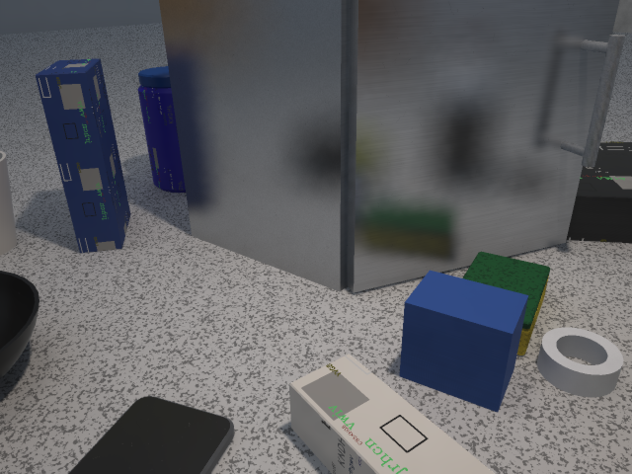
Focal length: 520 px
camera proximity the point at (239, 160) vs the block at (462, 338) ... block at (462, 338)
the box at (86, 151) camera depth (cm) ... 49.1
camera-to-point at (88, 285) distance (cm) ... 47.7
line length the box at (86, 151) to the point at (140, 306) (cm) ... 16.2
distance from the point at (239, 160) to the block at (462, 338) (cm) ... 25.9
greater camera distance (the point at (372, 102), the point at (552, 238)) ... point at (552, 238)
